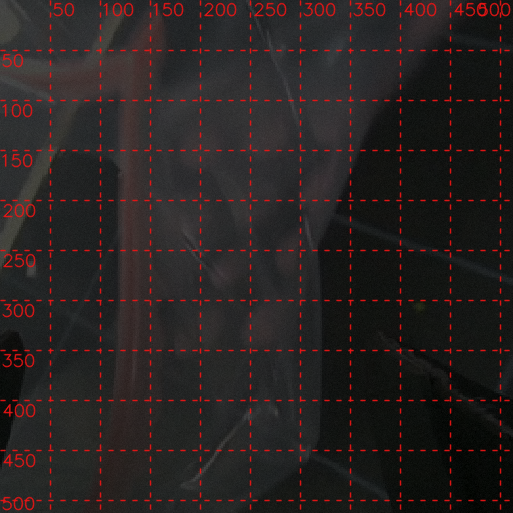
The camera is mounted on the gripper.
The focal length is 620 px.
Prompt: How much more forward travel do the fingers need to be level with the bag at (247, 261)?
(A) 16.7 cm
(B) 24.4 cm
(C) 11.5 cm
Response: C

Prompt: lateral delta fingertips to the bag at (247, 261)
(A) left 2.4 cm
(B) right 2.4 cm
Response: B

